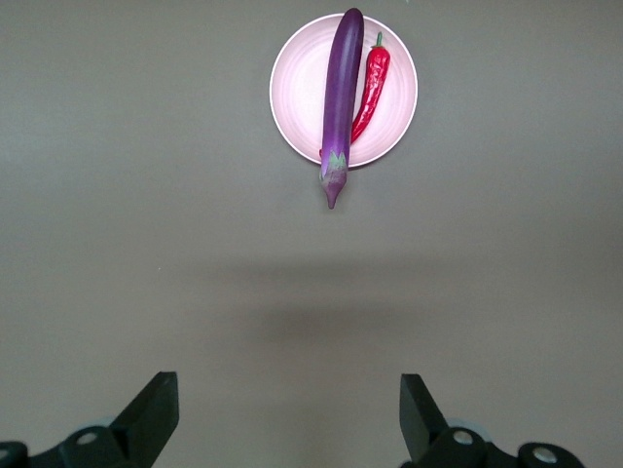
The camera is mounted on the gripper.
Distance from the jaw tips to the eggplant at pixel (345,58) along the approach axis? Tell me briefly. Around 12.4 inches to go.
Which horizontal and vertical shift centers the end effector on the chili pepper at pixel (377,63)? Tell me briefly. I'd say 3.6 inches right and 10.2 inches up.
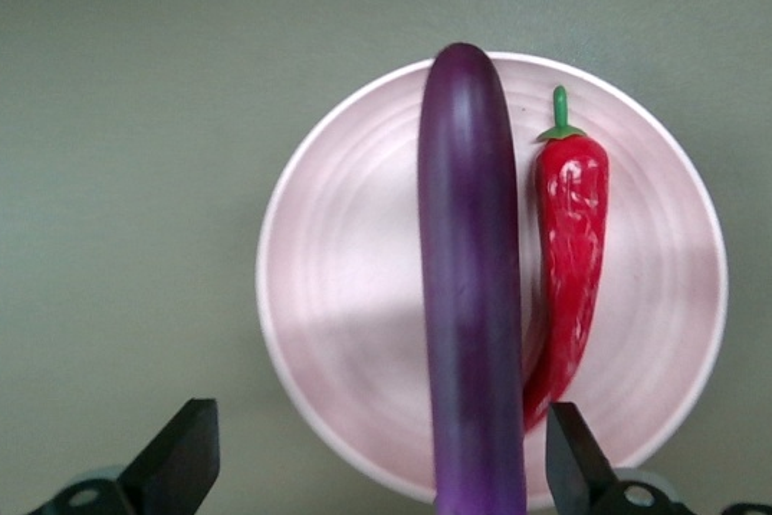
Distance from the jaw tips to the red chili pepper at pixel (574,173) along the approach axis? Tell me briefly. Around 2.4 inches to go.
Which horizontal and vertical shift centers the end effector on the eggplant at pixel (467,180)? Tell me briefly. I'd say 1.0 inches right and 2.6 inches up.
